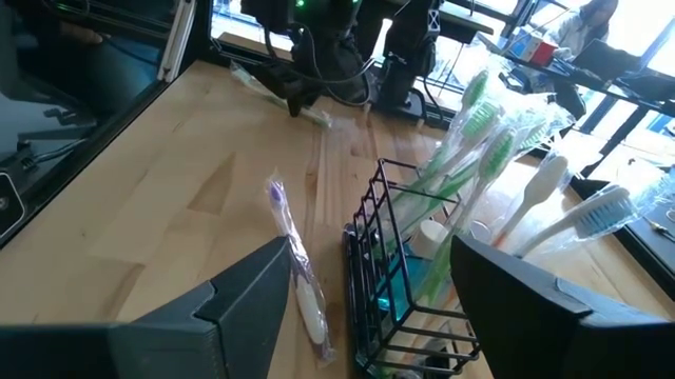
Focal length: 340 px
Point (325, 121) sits 535 millimeters from the camera.
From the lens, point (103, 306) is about 232 millimeters away.
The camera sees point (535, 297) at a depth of 67 millimeters.
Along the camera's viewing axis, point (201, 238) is 301 millimeters out.
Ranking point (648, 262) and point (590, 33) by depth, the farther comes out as point (590, 33).
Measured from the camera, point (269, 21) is 356 millimeters away.
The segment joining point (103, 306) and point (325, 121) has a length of 381 millimeters.
